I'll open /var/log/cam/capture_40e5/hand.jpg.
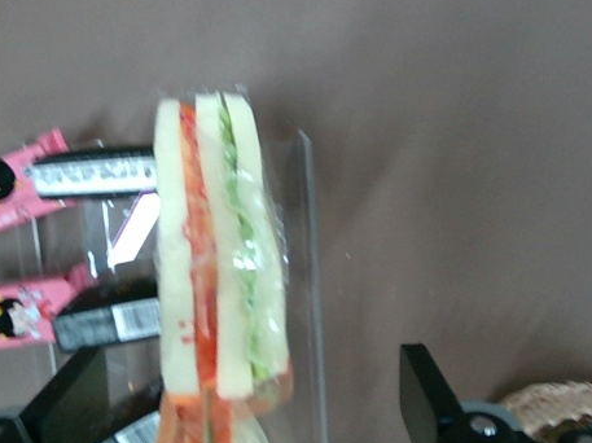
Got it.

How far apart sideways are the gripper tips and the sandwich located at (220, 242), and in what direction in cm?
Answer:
left: 2.0 centimetres
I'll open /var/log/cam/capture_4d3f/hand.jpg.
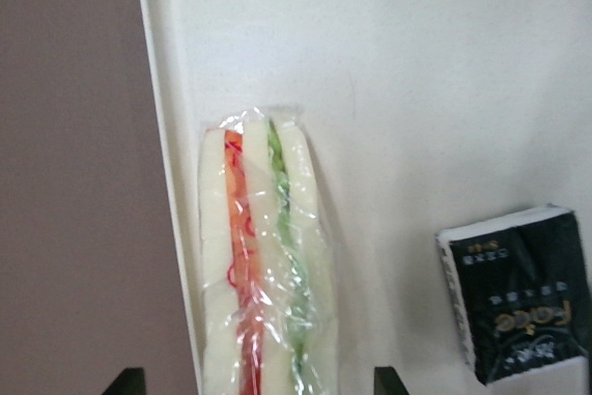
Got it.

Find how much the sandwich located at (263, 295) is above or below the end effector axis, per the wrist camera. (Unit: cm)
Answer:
up: 3.4 centimetres
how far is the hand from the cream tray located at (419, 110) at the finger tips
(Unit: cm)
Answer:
about 13.5 centimetres
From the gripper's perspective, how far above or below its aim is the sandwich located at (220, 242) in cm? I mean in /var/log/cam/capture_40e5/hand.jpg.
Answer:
up: 1.8 centimetres
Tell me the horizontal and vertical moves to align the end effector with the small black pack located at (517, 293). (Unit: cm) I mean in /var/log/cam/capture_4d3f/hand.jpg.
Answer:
right: 10.7 centimetres / up: 2.7 centimetres
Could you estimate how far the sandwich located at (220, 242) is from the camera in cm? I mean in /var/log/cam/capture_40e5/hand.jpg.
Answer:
about 21.3 centimetres
